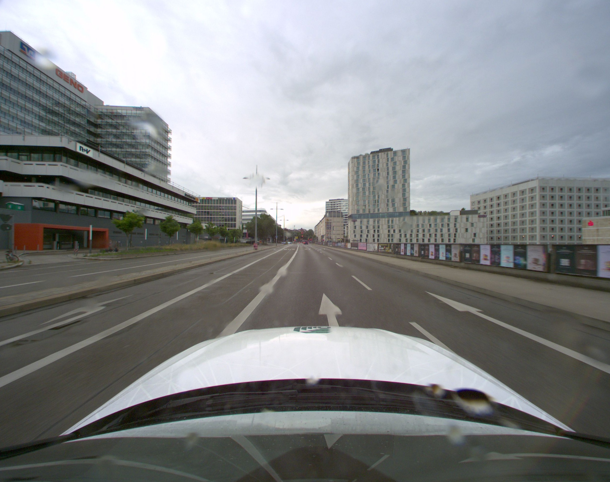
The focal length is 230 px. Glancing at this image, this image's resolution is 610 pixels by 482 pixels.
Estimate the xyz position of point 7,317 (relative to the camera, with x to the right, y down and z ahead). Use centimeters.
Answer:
(-649, 165, 491)

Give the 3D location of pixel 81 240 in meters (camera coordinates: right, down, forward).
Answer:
(-41.59, 0.14, 41.67)

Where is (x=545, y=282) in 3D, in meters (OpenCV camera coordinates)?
(7.48, 1.33, 7.22)

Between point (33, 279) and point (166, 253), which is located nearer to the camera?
point (33, 279)

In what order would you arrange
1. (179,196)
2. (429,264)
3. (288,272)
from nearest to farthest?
(288,272) → (429,264) → (179,196)

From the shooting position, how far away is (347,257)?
2098cm

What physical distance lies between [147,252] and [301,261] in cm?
2228

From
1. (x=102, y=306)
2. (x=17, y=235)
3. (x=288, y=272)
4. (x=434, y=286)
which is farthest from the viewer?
(x=17, y=235)

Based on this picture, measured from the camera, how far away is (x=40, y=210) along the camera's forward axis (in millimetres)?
35128

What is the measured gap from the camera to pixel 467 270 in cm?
1012

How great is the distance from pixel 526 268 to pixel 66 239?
192ft

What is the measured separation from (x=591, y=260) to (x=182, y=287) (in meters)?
12.4

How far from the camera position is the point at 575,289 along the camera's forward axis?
611 centimetres

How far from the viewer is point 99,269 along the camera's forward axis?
14.6m

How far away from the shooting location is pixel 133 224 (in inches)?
1114

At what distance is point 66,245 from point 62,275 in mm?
40215

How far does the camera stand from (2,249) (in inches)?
1194

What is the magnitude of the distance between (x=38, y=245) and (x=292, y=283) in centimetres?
4307

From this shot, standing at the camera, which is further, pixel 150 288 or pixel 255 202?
pixel 255 202

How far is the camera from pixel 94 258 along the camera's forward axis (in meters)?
22.5

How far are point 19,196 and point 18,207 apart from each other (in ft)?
6.61

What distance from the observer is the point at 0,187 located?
33135 millimetres

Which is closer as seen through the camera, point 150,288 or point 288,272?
point 150,288
